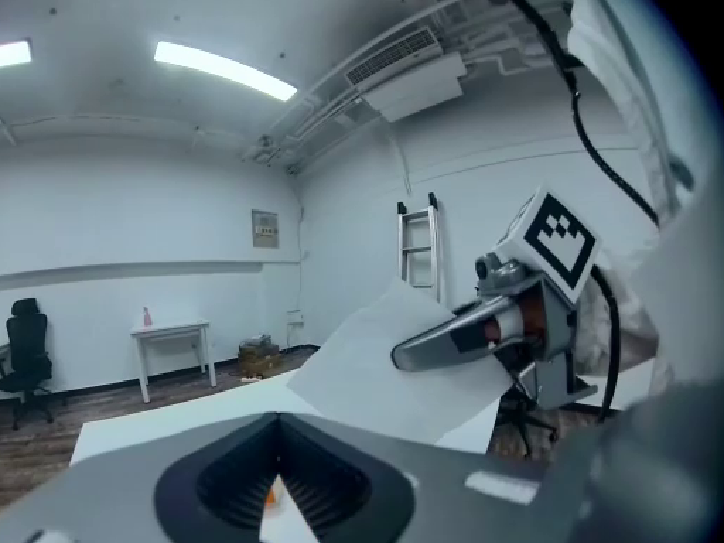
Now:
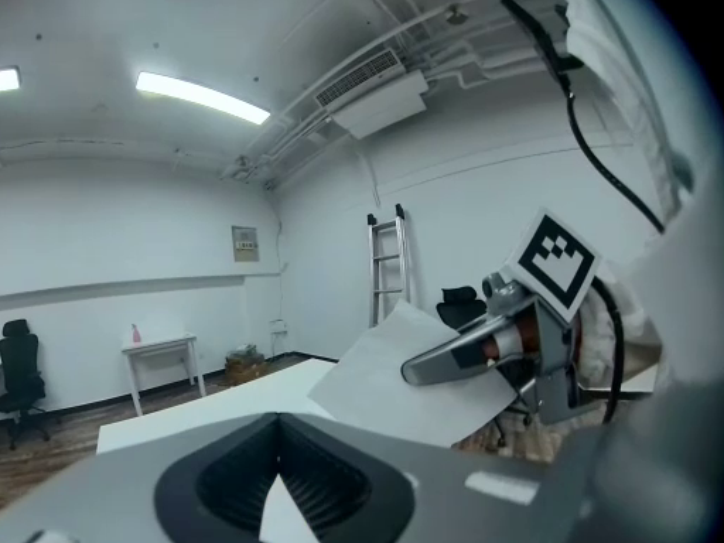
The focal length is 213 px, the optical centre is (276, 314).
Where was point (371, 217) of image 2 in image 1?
[401, 205]
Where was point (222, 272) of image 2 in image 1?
[240, 257]
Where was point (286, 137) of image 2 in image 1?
[312, 118]
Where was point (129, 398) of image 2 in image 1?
[136, 383]
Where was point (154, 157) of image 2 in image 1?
[173, 136]
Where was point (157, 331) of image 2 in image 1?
[169, 316]
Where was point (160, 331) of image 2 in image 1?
[172, 316]
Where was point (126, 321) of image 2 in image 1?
[138, 304]
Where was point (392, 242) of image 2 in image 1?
[423, 233]
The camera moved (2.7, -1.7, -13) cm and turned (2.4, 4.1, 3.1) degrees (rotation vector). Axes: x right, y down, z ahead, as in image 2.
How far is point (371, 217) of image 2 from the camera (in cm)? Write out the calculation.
In image 1: (401, 205)
Lens distortion: too large to triangulate
Estimated depth ≈ 200.6 cm
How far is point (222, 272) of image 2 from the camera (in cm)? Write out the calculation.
In image 1: (240, 257)
Lens distortion: small
With the camera's turn undone = (240, 257) rotated by (-2.4, -4.1, -3.1) degrees = (222, 268)
Parallax in y = 268 − 272 = -4 px, too small to triangulate
Estimated depth ≈ 273.8 cm
